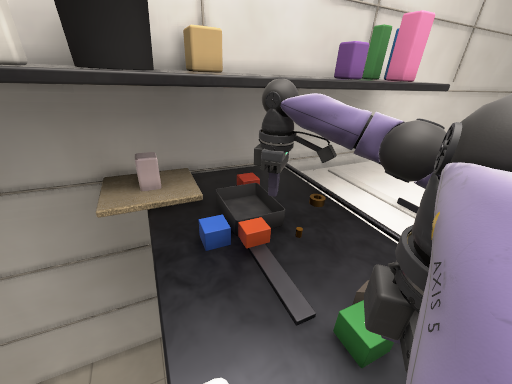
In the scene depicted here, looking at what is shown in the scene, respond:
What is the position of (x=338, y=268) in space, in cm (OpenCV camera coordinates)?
(17.6, 16.4, 50.7)

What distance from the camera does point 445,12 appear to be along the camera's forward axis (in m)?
1.099

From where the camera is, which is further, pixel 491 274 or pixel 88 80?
pixel 88 80

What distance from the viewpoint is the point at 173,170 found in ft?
2.854

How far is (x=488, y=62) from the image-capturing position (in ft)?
4.582

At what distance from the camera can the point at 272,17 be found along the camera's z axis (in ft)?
2.617

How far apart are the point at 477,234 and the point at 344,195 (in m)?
0.874

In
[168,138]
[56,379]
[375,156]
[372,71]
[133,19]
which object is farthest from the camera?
[56,379]

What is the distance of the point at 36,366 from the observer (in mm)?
997

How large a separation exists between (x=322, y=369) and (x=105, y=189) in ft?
2.349

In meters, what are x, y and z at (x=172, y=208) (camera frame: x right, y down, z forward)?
(-0.242, 0.048, 0.689)

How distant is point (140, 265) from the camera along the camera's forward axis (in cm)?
99.8

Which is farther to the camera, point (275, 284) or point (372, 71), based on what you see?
point (372, 71)

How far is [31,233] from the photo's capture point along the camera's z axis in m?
0.773

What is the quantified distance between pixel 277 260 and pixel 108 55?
0.560m

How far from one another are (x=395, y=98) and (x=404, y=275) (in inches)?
52.53

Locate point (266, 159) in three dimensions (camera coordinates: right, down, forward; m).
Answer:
(0.019, -0.060, 0.435)

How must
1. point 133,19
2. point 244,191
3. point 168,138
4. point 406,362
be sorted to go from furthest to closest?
point 168,138 → point 244,191 → point 133,19 → point 406,362

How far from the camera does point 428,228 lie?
125mm

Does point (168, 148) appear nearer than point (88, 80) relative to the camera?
No

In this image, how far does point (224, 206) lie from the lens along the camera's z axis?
633 mm

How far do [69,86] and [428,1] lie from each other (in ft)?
4.682

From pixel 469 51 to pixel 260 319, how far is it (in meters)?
1.749
